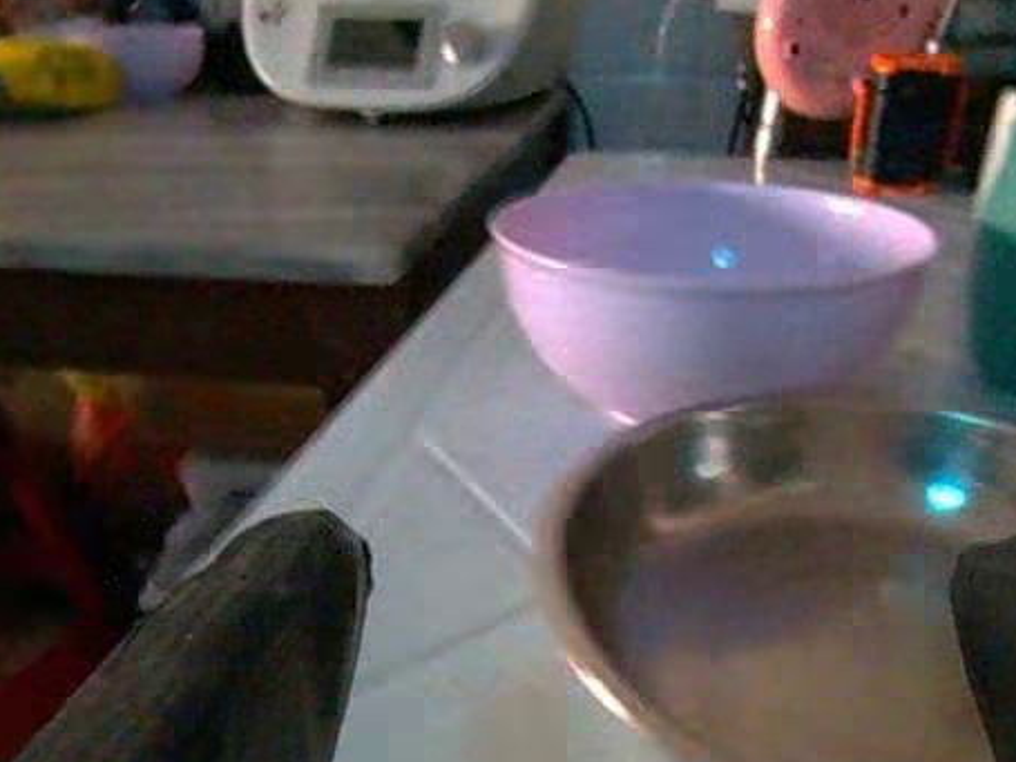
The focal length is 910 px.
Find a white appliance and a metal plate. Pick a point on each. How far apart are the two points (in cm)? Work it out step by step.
White appliance: at (360, 48), depth ≈ 80.6 cm
Metal plate: at (749, 562), depth ≈ 24.0 cm
Gap across the image ≈ 48.5 cm
Depth gap = 80.6 − 24.0 = 56.6 cm
Total distance = √(gap across the image² + depth gap²) = √(48.5² + 56.6²) = 74.5 cm
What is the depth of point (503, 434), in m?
0.31
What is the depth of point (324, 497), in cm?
28.4
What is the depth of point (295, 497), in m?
0.28
